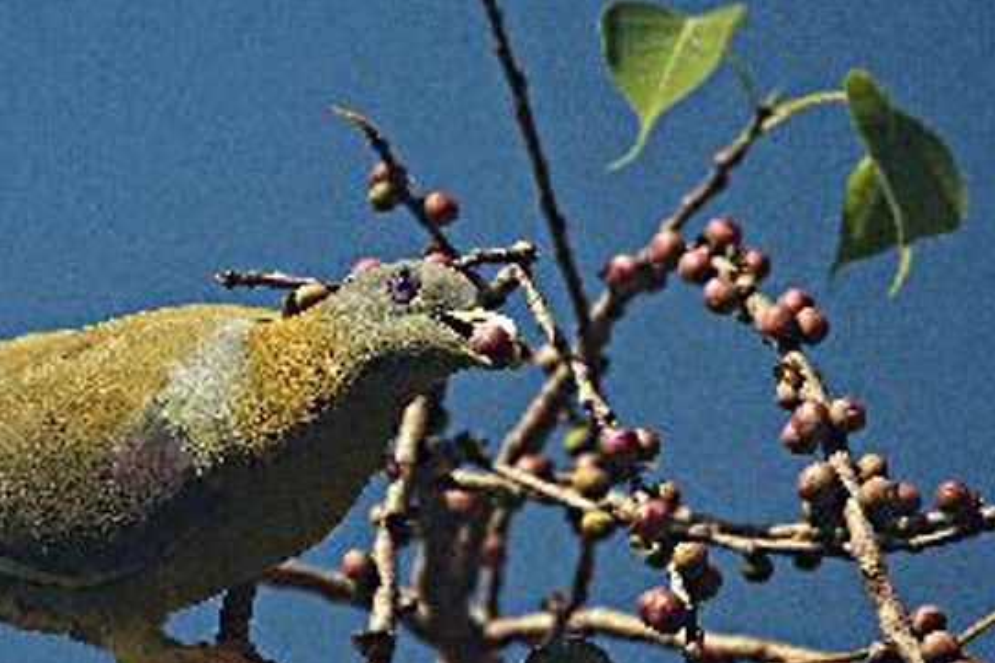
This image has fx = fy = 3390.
Question: Is the thin twig at <535, 162> nearer than 2 ft to the camera or not? Reply YES or NO.
Answer: NO

Question: Depth of the heart shaped leaf at <894, 182> from the viewer? [feet]
Answer: The heart shaped leaf at <894, 182> sits about 3.5 ft away.

Question: What depth would a depth sensor at the camera report for the surface at <920, 651>? [feet]
Answer: 3.6 ft, roughly.

Question: Could you tell me how far apart the heart shaped leaf at <894, 182> and the surface at <98, 399> really are? [feet]
Answer: My estimate is 1.1 ft.

